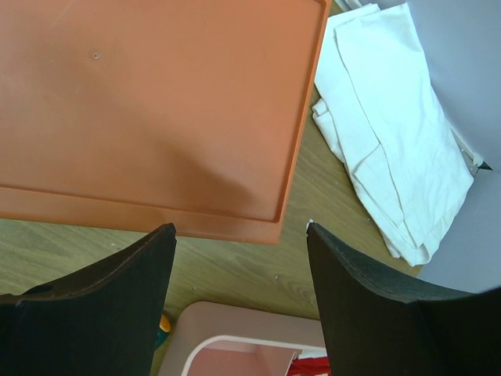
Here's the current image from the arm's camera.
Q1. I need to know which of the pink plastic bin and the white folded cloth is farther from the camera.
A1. white folded cloth

